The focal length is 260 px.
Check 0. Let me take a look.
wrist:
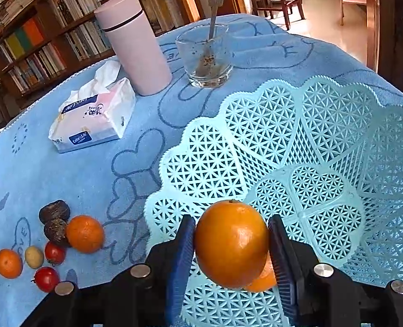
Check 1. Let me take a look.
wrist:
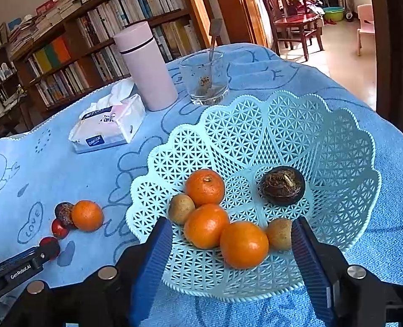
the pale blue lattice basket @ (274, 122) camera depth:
26.8 centimetres
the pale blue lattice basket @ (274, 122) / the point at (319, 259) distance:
20.6 centimetres
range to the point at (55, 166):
44.3 centimetres
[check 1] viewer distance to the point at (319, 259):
8.0 centimetres
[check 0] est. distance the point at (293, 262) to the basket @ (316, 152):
15.9 centimetres
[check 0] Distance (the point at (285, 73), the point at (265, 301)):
26.9 centimetres
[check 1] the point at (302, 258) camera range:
9.3 centimetres
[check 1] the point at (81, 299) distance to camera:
6.6 centimetres
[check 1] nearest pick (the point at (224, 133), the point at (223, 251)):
the point at (223, 251)
